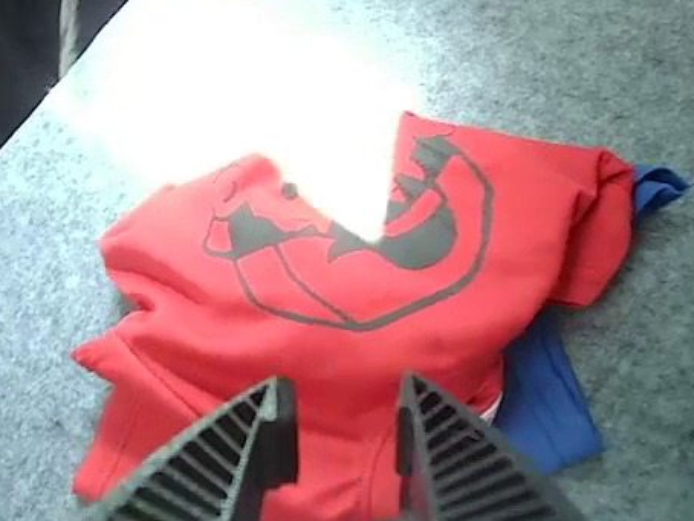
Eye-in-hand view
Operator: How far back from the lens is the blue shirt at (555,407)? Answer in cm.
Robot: It's about 29.6 centimetres away.
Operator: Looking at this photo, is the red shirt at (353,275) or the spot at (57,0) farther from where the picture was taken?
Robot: The spot at (57,0) is the more distant one.
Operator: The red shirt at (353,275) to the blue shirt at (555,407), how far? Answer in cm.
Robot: About 10.4 centimetres apart.
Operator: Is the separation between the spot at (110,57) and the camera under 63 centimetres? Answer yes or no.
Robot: Yes
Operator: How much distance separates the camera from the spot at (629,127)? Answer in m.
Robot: Roughly 0.349 metres from the viewpoint.
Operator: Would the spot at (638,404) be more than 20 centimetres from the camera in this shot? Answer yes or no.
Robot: Yes
